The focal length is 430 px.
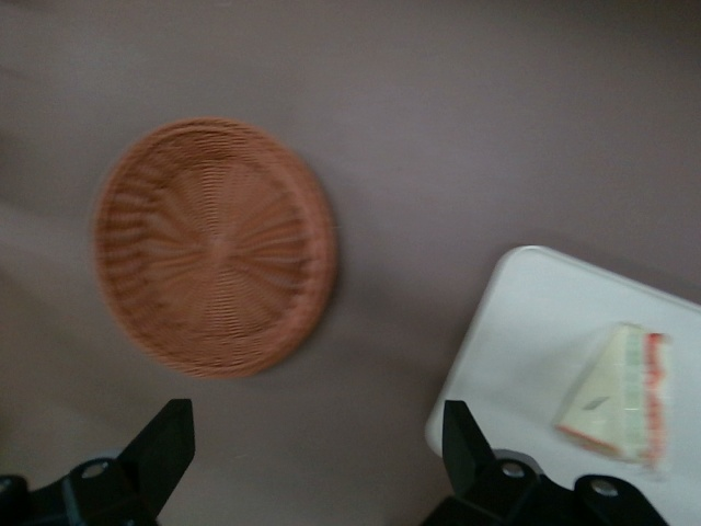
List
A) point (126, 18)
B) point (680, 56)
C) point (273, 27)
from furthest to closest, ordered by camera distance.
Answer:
point (126, 18), point (273, 27), point (680, 56)

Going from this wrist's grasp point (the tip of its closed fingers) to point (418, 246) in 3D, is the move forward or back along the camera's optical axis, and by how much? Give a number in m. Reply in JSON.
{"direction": "forward", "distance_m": 0.319}

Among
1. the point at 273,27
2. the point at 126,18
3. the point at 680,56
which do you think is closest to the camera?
the point at 680,56

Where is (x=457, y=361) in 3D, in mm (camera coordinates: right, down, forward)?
(120, 106, 489)

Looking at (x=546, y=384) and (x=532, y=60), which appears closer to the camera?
(x=532, y=60)

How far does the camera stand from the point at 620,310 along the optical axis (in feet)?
1.48

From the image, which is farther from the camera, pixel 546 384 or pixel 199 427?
pixel 199 427

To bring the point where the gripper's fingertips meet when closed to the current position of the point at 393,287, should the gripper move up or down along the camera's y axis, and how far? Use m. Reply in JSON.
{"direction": "up", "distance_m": 0.031}

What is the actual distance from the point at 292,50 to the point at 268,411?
1.434 ft

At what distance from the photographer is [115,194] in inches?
19.48

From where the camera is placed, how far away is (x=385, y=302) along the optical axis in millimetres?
497

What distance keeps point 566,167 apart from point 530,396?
254mm

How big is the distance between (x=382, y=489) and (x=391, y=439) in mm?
67

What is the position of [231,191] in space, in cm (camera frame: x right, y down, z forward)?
(-14.5, -9.2, 50.6)

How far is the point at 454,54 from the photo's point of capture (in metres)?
0.45

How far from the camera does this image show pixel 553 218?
17.80 inches

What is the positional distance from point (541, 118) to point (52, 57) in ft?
1.98

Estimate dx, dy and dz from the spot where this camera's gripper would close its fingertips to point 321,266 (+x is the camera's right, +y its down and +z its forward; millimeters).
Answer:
(-22, -54, 293)

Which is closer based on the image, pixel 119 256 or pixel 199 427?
pixel 119 256

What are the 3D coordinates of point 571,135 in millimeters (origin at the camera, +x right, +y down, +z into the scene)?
(227, -139, 440)

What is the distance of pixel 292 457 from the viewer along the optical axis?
0.54 m

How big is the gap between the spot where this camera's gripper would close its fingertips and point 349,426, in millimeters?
387

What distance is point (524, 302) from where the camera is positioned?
46.7cm

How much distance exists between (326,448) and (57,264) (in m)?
0.44

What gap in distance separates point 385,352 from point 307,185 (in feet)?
0.70

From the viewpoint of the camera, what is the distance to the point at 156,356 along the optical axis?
49.6 centimetres

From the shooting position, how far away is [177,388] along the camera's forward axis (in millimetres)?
565
